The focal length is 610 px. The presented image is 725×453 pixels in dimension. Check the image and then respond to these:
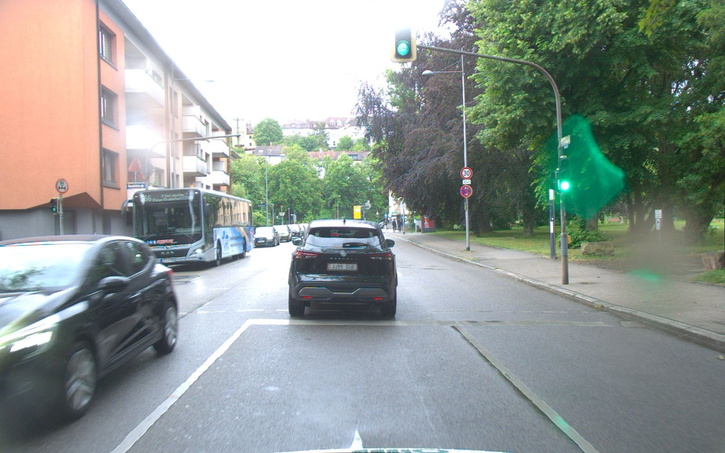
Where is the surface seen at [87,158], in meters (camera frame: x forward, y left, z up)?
(25.44, 11.72, 2.54)

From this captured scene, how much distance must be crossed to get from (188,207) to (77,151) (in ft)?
20.8

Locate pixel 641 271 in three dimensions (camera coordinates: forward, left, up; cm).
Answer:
(1708, -764, -131)

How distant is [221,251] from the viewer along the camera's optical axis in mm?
24903

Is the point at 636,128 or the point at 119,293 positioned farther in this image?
the point at 636,128

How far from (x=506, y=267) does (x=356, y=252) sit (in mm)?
12198

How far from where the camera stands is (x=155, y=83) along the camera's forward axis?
33.0 m

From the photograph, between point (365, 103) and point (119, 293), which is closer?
point (119, 293)

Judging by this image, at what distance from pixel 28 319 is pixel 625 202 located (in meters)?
28.9

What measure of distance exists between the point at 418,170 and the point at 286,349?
3965 centimetres

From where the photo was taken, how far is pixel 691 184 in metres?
23.5

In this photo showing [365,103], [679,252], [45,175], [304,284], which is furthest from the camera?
[365,103]

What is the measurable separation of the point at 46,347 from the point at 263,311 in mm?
5933

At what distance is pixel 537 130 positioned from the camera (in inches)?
991

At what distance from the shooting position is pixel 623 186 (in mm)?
26068

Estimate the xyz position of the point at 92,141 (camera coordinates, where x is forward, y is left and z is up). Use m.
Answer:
(26.03, 11.79, 3.32)

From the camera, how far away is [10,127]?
2513cm

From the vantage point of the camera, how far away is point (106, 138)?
91.3 ft

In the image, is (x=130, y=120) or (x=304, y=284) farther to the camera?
(x=130, y=120)

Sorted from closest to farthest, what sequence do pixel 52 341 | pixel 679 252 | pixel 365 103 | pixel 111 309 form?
pixel 52 341 < pixel 111 309 < pixel 679 252 < pixel 365 103

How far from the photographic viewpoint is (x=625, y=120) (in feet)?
80.0

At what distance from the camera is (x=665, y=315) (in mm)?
9940

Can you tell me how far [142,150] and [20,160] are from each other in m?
7.21
